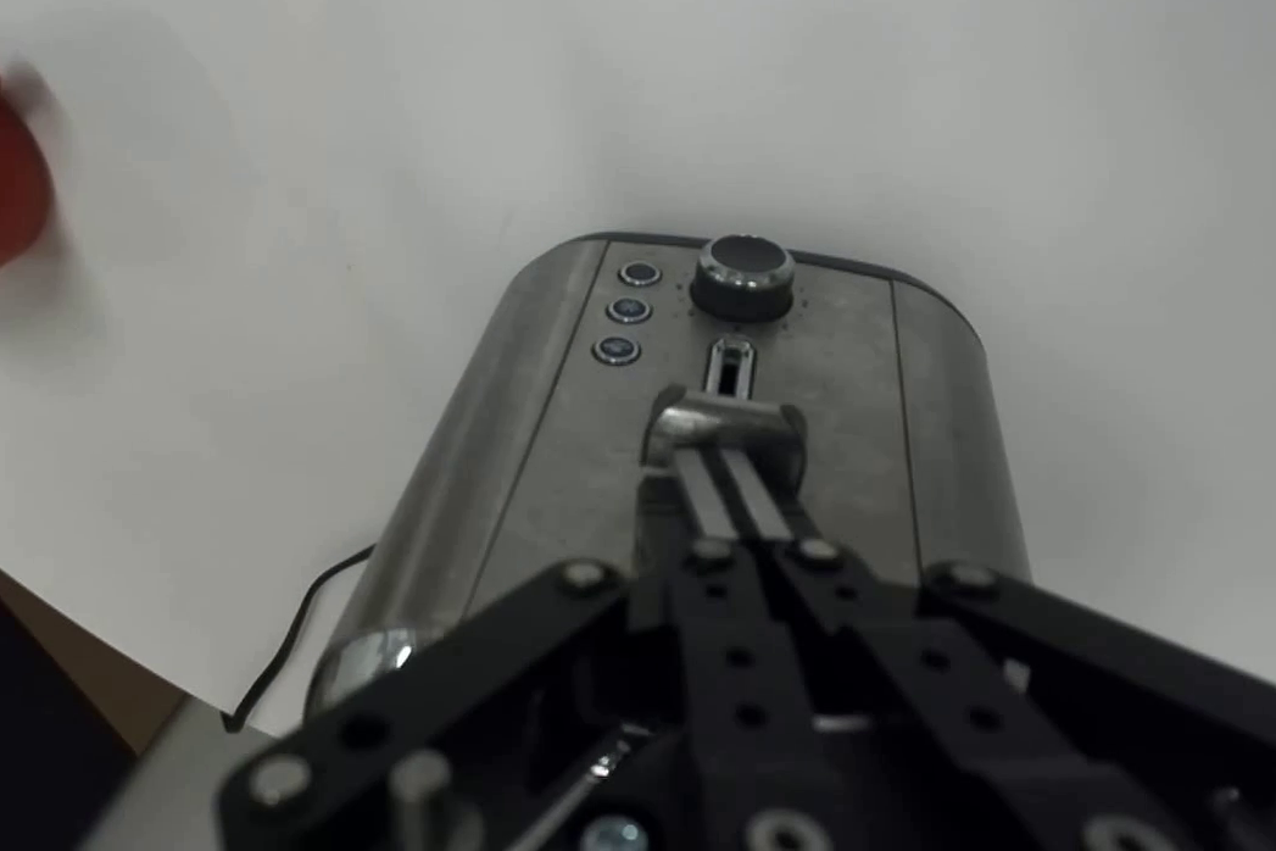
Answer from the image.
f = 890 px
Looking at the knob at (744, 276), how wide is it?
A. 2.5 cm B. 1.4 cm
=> A
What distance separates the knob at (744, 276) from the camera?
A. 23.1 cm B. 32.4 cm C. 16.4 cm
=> A
